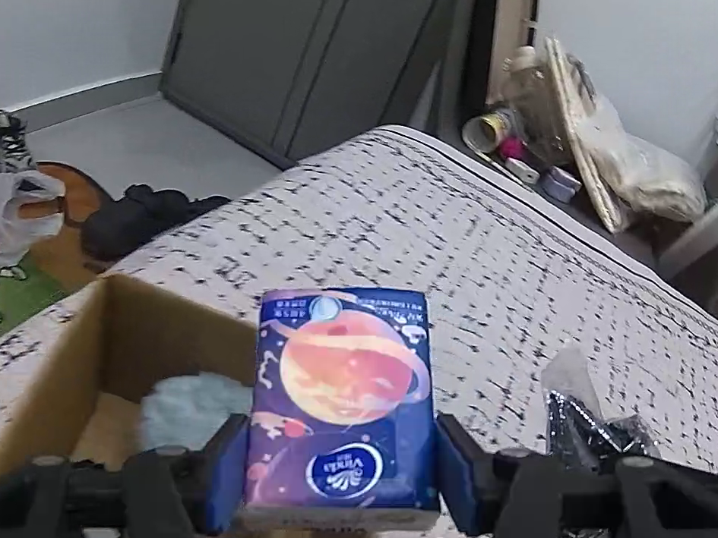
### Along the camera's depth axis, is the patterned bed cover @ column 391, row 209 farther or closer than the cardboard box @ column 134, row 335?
farther

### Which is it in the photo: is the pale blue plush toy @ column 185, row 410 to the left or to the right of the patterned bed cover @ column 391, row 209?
left

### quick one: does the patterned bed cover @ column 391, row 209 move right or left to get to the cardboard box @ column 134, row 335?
left

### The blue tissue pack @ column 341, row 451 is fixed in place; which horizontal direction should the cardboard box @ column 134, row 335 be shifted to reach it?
right

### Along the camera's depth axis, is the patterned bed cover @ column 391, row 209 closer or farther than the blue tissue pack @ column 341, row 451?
farther

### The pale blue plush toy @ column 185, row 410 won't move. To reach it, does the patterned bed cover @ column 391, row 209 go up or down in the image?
down

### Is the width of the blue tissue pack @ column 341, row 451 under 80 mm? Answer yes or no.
yes

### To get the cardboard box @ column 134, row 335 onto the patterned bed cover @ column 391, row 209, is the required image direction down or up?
up

